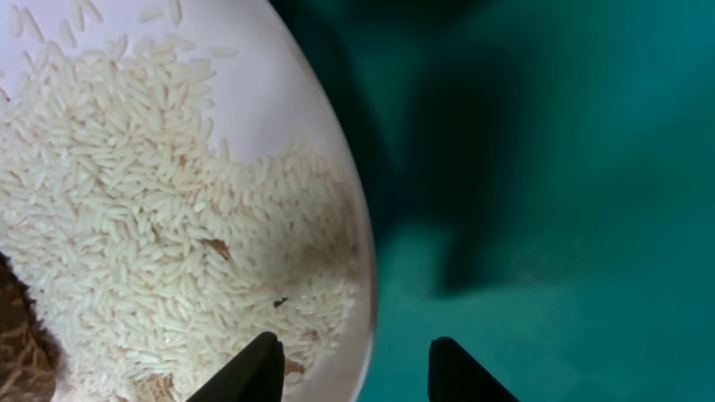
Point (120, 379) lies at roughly 5 inches from the camera.
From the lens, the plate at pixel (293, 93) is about 4 inches away.
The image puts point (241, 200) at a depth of 4 inches.
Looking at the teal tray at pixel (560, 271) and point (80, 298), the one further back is point (80, 298).
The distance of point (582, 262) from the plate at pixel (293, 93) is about 3 inches.
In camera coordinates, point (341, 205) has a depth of 4 inches.
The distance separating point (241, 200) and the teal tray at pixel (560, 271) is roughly 3 inches.
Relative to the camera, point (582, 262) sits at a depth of 4 inches.
